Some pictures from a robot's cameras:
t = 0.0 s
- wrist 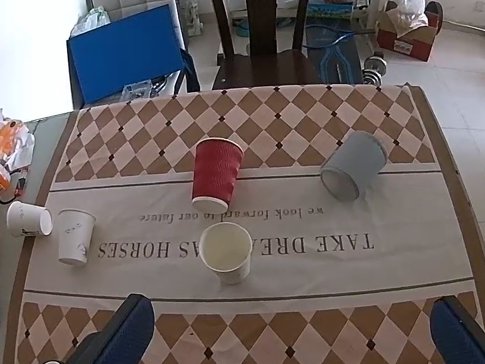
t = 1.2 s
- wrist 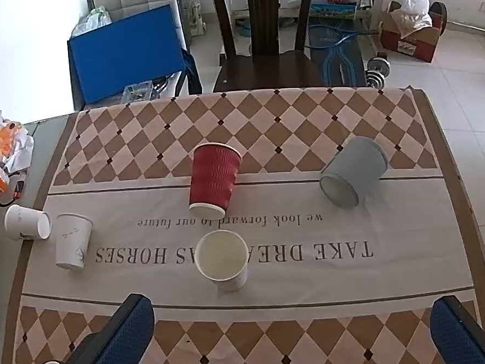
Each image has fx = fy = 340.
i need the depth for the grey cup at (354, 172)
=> The picture puts the grey cup at (354, 172) at a depth of 20.9in.
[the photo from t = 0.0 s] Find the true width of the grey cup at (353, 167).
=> A grasp on the grey cup at (353, 167) requires a jaw opening of about 3.1in.
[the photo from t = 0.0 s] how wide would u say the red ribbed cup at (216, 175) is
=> To fit around the red ribbed cup at (216, 175), the fingers should spread 3.0in.
